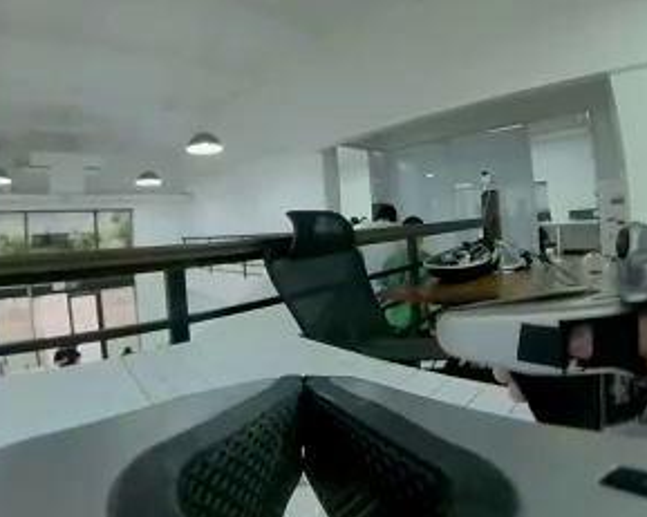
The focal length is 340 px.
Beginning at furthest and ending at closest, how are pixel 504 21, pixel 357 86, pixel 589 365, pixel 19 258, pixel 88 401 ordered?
pixel 357 86 > pixel 504 21 > pixel 19 258 > pixel 88 401 > pixel 589 365

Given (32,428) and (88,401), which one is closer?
(32,428)

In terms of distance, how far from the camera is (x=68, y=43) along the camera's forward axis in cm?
298.1

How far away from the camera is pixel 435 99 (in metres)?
3.373

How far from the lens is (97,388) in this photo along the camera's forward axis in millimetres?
604

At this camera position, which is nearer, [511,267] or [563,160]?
[511,267]

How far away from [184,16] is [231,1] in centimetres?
61.5

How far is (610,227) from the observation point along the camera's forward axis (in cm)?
334.1

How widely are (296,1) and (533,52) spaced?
2.595 meters

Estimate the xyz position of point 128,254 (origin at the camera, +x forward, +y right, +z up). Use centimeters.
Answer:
(86.8, -54.6, 0.1)

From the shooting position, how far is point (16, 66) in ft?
9.904

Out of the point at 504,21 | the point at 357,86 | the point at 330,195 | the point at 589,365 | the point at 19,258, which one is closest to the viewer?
the point at 589,365

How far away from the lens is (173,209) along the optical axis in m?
5.945

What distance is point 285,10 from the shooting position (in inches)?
130.16

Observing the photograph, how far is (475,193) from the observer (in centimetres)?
477.1

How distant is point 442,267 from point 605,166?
3.862 metres

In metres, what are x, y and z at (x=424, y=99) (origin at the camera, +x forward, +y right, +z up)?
(3.459, 1.154, 1.750)

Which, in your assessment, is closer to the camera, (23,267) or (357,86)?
(23,267)

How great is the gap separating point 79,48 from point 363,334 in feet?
15.460

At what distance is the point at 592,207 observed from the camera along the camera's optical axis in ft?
13.181

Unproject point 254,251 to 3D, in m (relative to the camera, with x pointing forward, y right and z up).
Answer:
(1.151, -0.239, 0.020)

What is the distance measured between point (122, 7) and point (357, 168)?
4.017 meters

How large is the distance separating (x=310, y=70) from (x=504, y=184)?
10.681 ft
